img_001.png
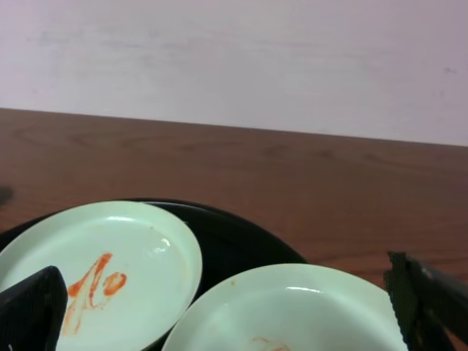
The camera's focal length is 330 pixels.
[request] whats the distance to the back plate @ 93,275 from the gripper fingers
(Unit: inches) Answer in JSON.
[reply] {"result_in": 9.6}
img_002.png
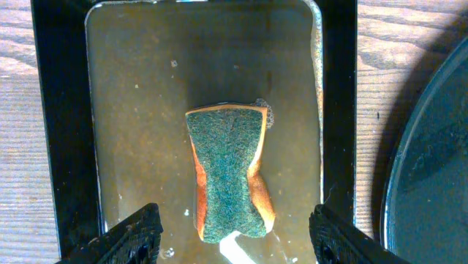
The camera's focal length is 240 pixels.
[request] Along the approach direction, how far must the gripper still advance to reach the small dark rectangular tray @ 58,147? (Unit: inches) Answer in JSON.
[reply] {"result_in": 2.1}
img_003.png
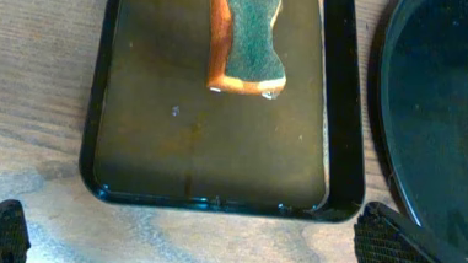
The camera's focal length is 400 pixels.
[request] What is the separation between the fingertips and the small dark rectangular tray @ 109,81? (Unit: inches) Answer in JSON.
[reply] {"result_in": 7.9}
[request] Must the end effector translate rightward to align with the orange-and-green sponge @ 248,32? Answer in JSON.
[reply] {"result": true}
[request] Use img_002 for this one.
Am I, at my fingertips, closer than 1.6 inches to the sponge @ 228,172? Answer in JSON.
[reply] {"result": false}
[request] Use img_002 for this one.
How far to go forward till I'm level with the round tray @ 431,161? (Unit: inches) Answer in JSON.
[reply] {"result_in": 3.3}
